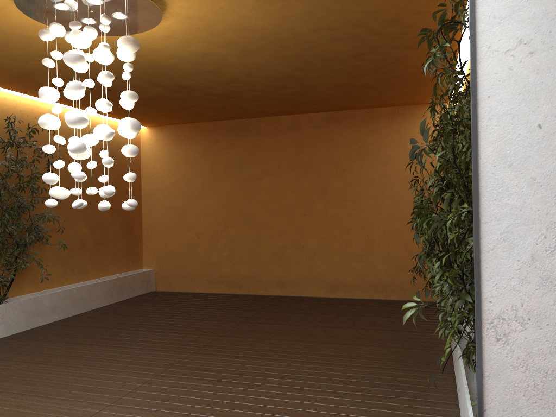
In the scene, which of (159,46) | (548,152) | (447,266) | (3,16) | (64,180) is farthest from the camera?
(64,180)

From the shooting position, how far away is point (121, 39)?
3444mm

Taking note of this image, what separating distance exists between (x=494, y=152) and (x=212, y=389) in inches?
118

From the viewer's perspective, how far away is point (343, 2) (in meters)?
3.61

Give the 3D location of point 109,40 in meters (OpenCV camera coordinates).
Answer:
(-1.51, -1.50, 4.31)

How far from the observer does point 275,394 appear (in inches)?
148

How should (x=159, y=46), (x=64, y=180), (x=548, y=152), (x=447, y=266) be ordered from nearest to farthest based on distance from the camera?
1. (x=548, y=152)
2. (x=447, y=266)
3. (x=159, y=46)
4. (x=64, y=180)

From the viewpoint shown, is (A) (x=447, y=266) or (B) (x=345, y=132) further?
(B) (x=345, y=132)

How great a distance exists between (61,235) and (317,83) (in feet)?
13.8

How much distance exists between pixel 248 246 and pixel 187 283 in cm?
138

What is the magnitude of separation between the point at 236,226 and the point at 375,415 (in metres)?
5.26

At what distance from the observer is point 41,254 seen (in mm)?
6575

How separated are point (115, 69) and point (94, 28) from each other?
1.66 m

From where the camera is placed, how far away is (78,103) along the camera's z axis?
6792 millimetres

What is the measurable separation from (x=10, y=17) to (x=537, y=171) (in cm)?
388

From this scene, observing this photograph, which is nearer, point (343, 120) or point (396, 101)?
point (396, 101)

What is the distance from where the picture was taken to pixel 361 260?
7.64 metres

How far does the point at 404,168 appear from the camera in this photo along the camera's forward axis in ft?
24.4

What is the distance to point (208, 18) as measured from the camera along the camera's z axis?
3.86 m

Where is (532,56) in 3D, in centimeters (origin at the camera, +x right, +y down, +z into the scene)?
(93, -56, 176)

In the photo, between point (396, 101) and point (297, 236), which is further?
point (297, 236)

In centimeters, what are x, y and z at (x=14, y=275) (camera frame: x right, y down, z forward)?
(-328, 84, 600)

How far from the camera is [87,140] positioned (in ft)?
11.6
